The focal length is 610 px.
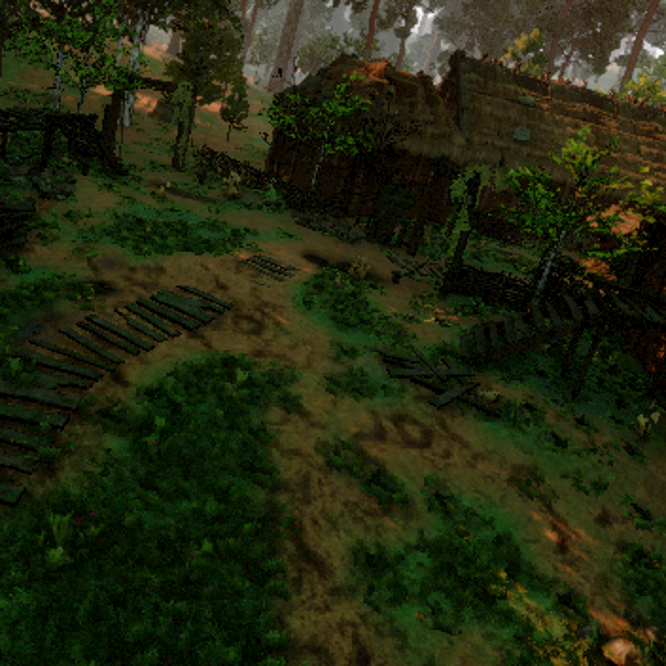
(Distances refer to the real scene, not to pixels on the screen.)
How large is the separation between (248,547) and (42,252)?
925cm

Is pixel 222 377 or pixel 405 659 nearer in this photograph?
pixel 405 659

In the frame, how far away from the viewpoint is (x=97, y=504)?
7.73 meters

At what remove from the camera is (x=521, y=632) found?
8556mm

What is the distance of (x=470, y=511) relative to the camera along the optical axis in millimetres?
10233

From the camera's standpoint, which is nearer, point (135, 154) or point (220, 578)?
point (220, 578)

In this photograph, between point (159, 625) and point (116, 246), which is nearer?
point (159, 625)

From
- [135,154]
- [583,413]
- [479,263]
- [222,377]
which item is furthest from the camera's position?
[135,154]

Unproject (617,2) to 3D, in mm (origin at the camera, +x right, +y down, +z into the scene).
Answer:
(28403, -32867, 57038)

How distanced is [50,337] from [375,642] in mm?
7148

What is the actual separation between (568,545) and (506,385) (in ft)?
13.2

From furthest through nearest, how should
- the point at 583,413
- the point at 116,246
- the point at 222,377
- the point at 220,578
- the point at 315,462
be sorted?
the point at 116,246 > the point at 583,413 > the point at 222,377 > the point at 315,462 > the point at 220,578

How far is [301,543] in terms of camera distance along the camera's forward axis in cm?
848

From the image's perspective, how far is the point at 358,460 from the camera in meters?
10.1

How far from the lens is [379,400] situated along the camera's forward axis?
39.2 ft

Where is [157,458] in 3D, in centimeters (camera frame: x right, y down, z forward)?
(-246, 170, 878)

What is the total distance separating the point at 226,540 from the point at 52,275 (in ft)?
25.9

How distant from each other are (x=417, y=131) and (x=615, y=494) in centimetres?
1781

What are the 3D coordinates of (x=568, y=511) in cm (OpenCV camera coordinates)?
(392, 289, 1106)

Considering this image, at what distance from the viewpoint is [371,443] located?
35.0 feet

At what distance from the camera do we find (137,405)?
969 cm

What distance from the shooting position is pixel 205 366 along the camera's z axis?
1132cm

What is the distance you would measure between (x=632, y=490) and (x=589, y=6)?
2410 inches
